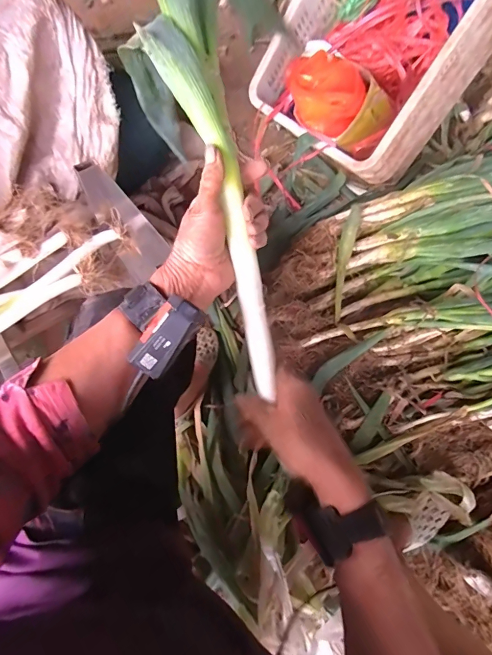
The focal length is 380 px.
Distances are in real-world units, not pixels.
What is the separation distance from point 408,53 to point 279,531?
1018 mm

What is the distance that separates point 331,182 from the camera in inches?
40.72

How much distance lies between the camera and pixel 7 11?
68.2 cm

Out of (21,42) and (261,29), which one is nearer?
(21,42)

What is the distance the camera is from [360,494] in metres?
0.29

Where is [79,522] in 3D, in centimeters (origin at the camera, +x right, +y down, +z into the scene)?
(-15.6, 18.2, 35.4)

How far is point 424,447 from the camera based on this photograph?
2.500 ft

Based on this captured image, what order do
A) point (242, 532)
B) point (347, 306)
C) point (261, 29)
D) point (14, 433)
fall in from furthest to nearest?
point (261, 29)
point (347, 306)
point (242, 532)
point (14, 433)

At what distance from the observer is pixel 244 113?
118.4 centimetres

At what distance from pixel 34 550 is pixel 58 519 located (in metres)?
0.03

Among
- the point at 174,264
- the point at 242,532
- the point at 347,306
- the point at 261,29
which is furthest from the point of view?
the point at 261,29

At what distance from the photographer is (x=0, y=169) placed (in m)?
0.76

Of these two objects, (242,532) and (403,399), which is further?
(403,399)

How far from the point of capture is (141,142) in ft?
3.00

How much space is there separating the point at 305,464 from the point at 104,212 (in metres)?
0.69

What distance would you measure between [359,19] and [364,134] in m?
0.26

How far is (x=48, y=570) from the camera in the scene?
33.5 cm

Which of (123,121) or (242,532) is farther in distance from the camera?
(123,121)

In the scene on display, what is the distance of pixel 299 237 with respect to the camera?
92.3 centimetres

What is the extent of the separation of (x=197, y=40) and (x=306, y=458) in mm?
389

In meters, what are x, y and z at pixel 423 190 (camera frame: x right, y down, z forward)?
(0.423, -0.328, 0.902)

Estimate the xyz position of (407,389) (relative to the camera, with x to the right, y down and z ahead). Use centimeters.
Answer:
(34.4, 13.3, 80.5)

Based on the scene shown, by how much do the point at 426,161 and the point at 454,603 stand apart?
105.3 centimetres
